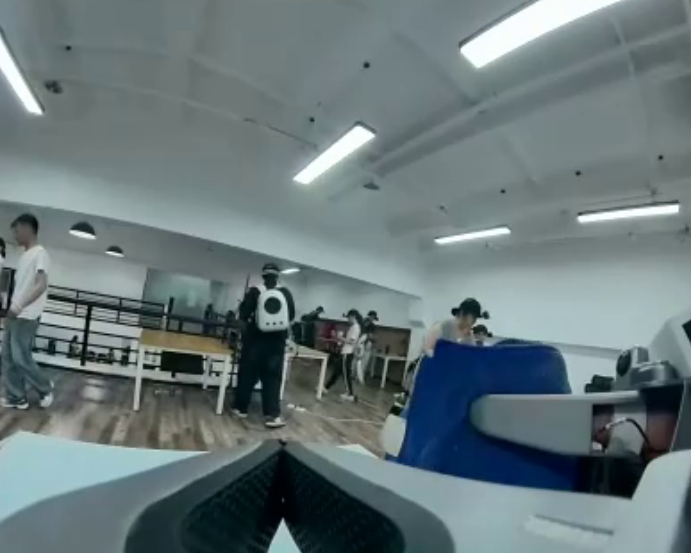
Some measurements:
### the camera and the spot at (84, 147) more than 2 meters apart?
yes

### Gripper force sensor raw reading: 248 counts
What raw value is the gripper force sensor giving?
The gripper force sensor reads 248 counts.

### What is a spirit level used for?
A spirit level is used to check whether a surface is perfectly horizontal or vertical.

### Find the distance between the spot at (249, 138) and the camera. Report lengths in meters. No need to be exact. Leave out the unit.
3.3

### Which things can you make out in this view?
I can see several people, tables, a dark railing, ceiling lights, a blue cloth-like item and part of a gripper.

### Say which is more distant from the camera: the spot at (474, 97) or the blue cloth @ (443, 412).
spot at (474, 97)

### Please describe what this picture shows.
A wide-angle view from a robot or hand-held gripper shows a large white-walled room with a wooden-look floor, where several people are standing or moving around among tables.

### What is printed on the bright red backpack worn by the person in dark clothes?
The backpack isn't red; it is white with a dark round spot on it.

